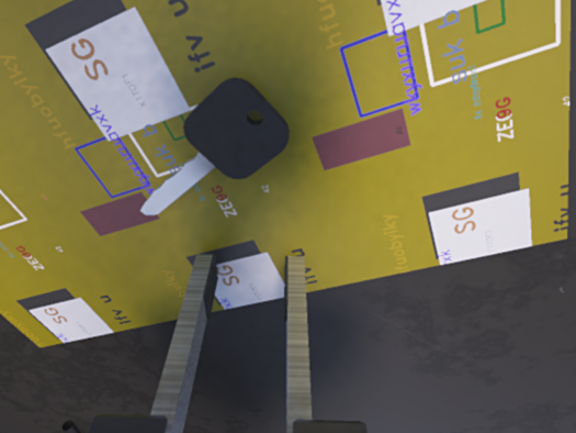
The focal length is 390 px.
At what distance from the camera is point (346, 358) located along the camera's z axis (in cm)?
17.5

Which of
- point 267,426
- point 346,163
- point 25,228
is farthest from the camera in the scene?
point 267,426

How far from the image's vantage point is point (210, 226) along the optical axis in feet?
0.40

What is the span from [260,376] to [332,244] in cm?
9.8

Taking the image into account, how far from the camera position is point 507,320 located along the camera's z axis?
0.15m

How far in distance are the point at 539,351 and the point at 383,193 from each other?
11.1 cm

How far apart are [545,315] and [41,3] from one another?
186 millimetres

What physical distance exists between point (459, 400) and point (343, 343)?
0.07 metres

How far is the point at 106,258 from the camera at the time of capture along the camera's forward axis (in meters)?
0.13

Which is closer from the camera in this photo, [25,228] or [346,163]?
[346,163]

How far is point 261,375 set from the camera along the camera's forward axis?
0.614ft

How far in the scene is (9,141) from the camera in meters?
0.11

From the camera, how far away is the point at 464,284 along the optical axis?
14.2 cm

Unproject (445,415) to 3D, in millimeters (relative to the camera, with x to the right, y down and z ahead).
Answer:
(78, 98, 198)

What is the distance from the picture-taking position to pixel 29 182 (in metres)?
0.12

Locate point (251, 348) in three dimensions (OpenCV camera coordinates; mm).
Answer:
(-16, 59, 175)
